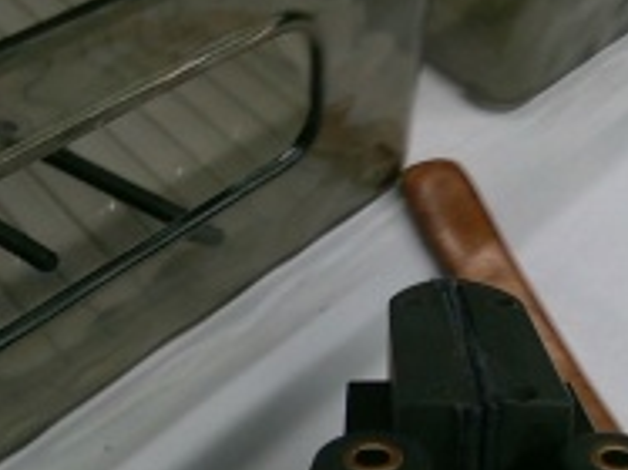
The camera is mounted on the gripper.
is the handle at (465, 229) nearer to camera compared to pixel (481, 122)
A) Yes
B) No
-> A)
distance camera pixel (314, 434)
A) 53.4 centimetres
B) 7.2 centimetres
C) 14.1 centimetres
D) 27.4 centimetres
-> C)
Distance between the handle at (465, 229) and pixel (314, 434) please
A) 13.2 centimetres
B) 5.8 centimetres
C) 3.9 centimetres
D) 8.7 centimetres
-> B)
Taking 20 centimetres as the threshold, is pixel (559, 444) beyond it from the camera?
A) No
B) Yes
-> A)
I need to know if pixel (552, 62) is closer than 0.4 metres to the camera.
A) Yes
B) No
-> A)
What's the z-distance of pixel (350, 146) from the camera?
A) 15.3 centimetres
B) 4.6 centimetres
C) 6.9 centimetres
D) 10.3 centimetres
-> A)
